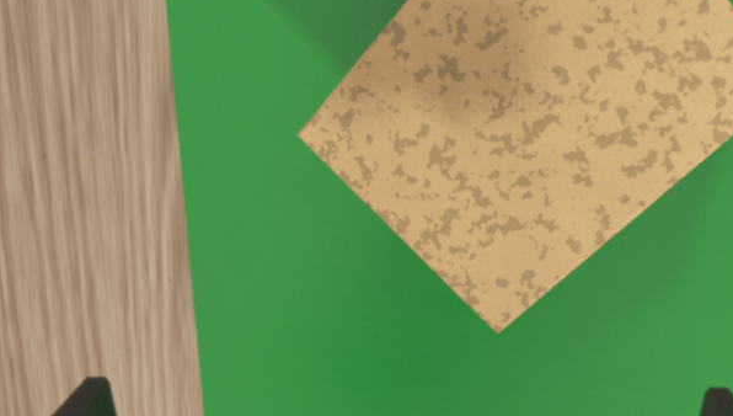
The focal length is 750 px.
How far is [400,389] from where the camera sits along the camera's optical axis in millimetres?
307

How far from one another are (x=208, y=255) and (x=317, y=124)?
0.521 feet

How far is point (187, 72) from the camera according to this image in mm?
299

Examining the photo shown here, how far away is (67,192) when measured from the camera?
34.4 centimetres

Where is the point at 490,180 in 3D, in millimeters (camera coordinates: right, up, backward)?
(28, 6, -167)

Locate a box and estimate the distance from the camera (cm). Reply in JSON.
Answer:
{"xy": [541, 101], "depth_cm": 15.8}

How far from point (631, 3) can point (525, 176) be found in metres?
0.04

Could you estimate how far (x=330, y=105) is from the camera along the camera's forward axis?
176 millimetres

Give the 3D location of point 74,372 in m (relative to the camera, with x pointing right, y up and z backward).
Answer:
(-0.142, -0.080, -0.378)

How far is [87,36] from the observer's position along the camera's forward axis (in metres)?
0.32

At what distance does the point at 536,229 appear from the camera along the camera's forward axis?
16.6cm

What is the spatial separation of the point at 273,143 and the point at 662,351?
0.537 feet

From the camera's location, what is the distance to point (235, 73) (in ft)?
0.96

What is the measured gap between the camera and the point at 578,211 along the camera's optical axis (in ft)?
0.53
